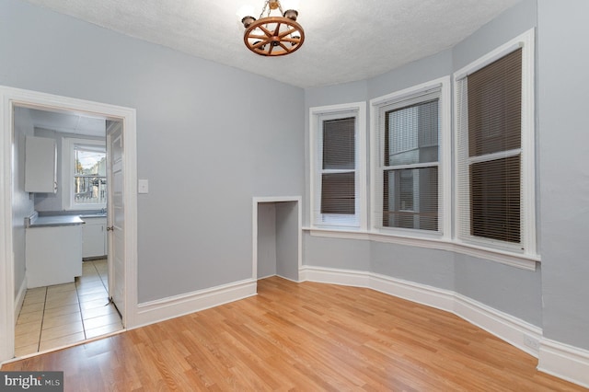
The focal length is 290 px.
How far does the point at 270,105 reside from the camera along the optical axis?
3910mm

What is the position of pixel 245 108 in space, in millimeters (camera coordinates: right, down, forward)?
(-624, -1114, 3643)

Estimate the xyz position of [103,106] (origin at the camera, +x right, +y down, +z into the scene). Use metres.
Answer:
(-1.76, -0.83, 2.65)

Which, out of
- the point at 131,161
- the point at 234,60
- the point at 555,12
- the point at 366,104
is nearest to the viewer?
the point at 555,12

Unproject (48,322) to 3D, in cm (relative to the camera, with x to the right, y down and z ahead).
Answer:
(-251, 129, 293)

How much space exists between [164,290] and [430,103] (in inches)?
143

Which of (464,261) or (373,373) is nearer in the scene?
(373,373)

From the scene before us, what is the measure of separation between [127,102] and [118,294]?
212cm

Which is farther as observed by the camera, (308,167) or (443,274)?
(308,167)

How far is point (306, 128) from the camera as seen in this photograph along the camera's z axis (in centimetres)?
432

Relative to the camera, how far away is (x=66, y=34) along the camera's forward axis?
2473 millimetres

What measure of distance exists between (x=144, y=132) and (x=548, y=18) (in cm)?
350

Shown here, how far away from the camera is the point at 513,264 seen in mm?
2465

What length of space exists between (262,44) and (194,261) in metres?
2.32

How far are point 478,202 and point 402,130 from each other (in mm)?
1289

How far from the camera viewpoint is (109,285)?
3.64 m

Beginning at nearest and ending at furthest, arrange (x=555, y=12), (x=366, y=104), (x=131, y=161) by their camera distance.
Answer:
(x=555, y=12) → (x=131, y=161) → (x=366, y=104)

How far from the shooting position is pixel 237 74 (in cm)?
356

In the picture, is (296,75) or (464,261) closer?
(464,261)

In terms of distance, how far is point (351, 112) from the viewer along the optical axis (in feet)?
13.4

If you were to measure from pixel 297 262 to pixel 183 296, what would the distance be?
1.68 metres

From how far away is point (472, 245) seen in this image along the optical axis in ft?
9.38

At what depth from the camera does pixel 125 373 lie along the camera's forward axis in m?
2.10
